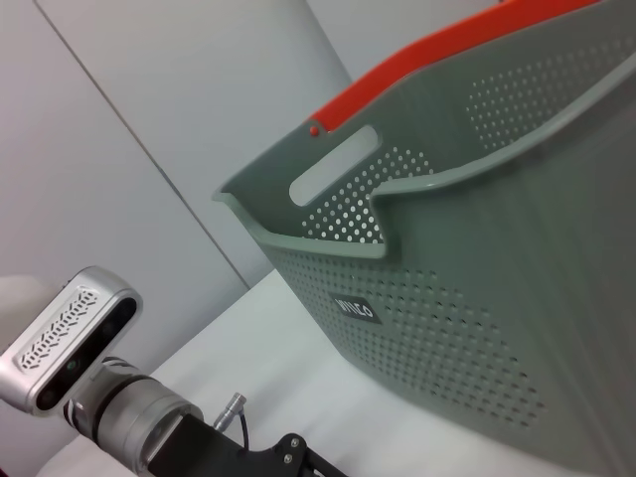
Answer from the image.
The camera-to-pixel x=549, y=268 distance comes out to 24 centimetres.
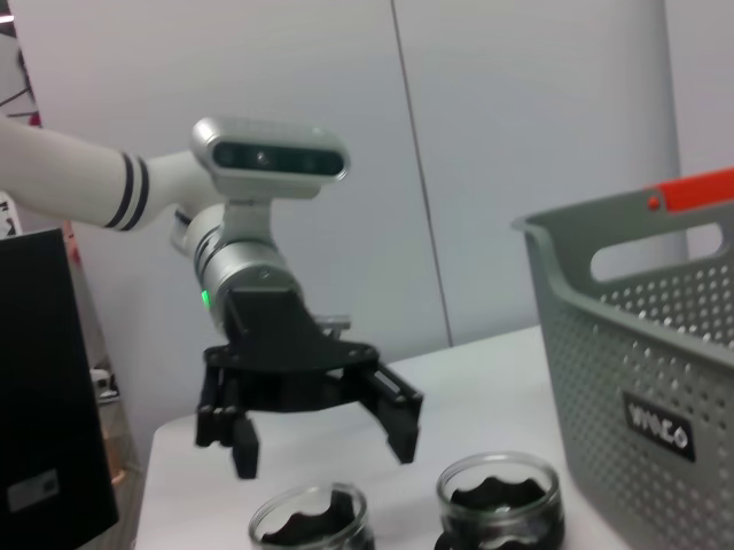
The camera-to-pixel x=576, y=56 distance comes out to 85 centimetres.
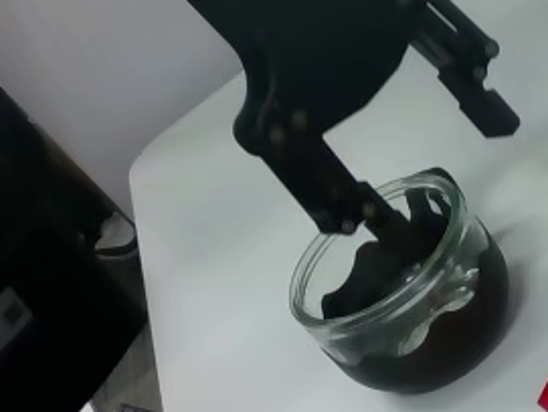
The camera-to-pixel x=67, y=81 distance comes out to 82 centimetres.
